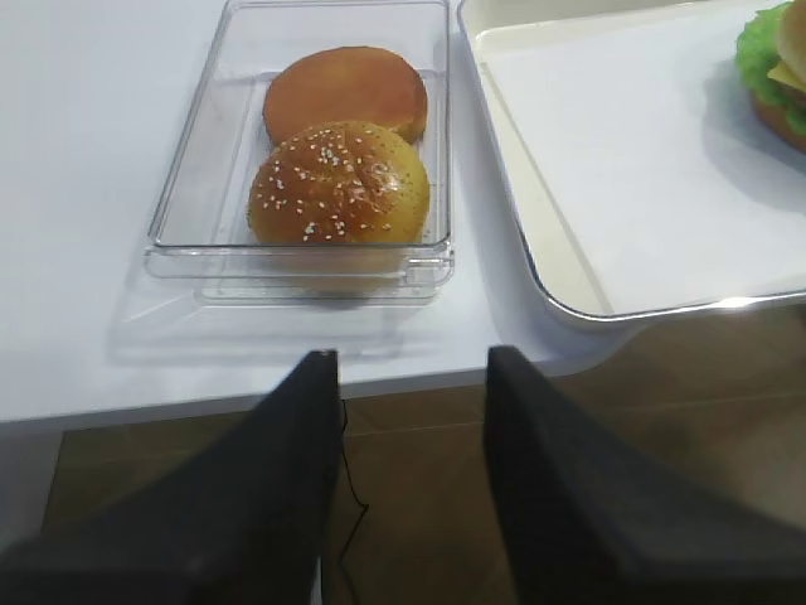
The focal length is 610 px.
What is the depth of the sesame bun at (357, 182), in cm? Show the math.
Physical span ~ 8.7 cm
Opposite edges: (253, 182), (428, 182)
Apparent span = 428 - 253 = 175 px
Depth = focal length * physical span / apparent span = 610 * 8.7 / 175 = 30.3 cm
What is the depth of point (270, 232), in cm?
29.7
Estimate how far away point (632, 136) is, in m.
0.354
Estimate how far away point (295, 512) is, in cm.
8.3
